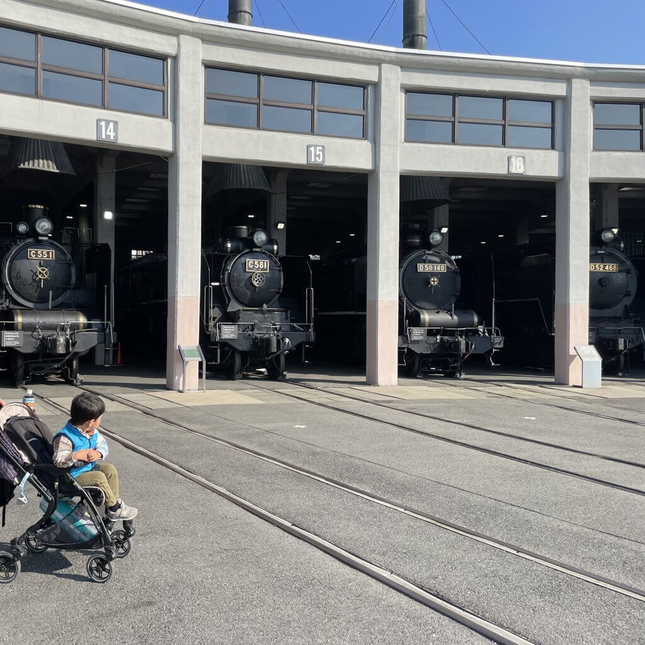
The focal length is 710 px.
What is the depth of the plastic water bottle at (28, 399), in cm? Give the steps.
Edges: (29, 388), (28, 407)
Real size ≈ 13.1 cm
Size in the image = √((29 − 28)² + (407 − 388)²) = 19 px
Distance = focal length × real size / size in the image = 710 × 13.1 / 19 = 489.5 cm
